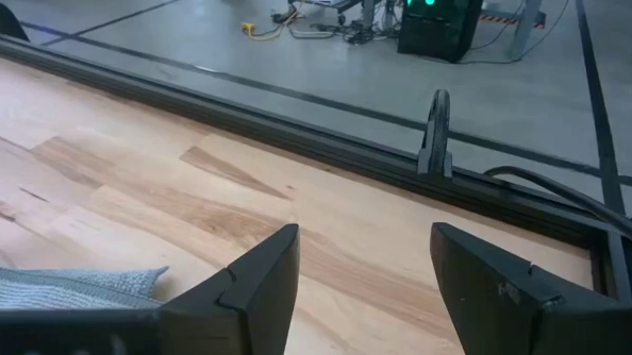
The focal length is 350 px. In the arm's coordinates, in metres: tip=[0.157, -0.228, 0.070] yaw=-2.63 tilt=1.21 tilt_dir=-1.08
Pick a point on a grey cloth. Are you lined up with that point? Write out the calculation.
Grey cloth: at (25, 289)
Spot straight below the gripper: (344, 352)
Gap right in the picture ≈ -0.164 m
Gap up in the picture ≈ 0.023 m
Picture right, in the arm's axes = (cos(yaw), sin(yaw)) = (cos(-2.63), sin(-2.63)) = (-0.872, -0.490)
Picture up, in the arm's axes = (-sin(yaw), cos(yaw)) = (0.490, -0.872)
Move = gap right * picture right + gap up * picture up = -0.164 * (-0.872, -0.490) + 0.023 * (0.490, -0.872) = (0.154, 0.060) m
Target = tip + move = (0.157, -0.228) + (0.154, 0.060) = (0.311, -0.168) m
Distance to move = sqrt(0.154^2 + 0.060^2) = 0.165 m
Lined up (within 0.02 m)? 0.165 >= 0.02, so no
